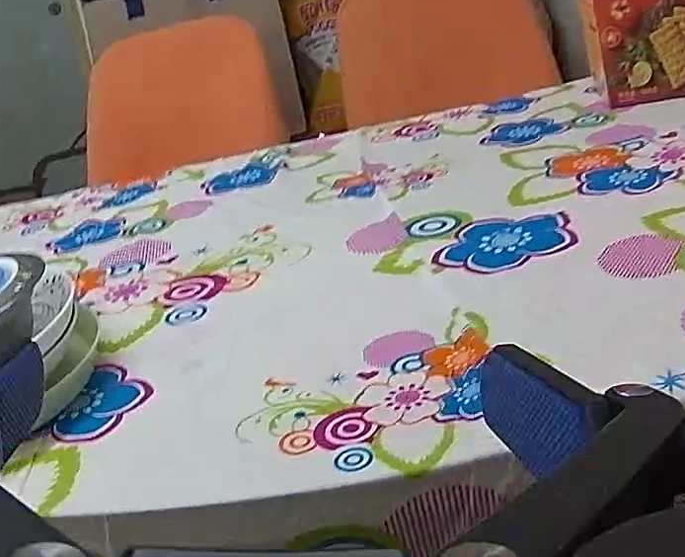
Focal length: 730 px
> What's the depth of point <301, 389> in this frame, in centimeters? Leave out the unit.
35.0
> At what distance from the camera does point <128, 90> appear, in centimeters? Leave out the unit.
120.3
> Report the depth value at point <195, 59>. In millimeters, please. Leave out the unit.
1184
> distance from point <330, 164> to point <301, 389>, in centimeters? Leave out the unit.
38.6
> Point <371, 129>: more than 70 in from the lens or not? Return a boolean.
false
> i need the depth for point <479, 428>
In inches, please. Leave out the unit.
11.6
